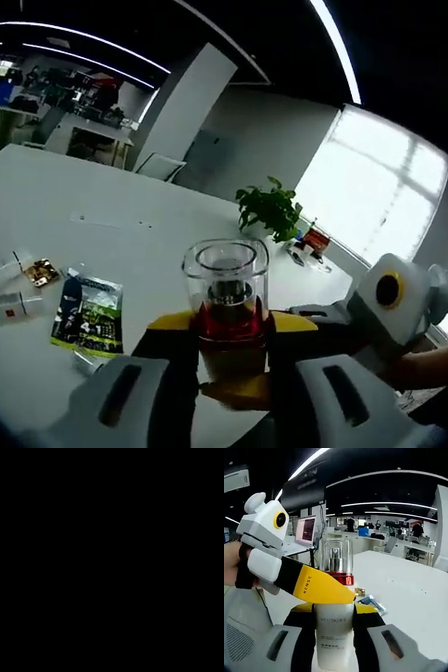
Euclidean distance the surface at 345,112 to the surface at 380,255	2.00 m
the surface at 141,307 distance from viewpoint	0.33 m
more remote of the surface at 380,255 and the surface at 345,112	the surface at 345,112
the surface at 253,320/the surface at 89,153 farther from lens	the surface at 89,153
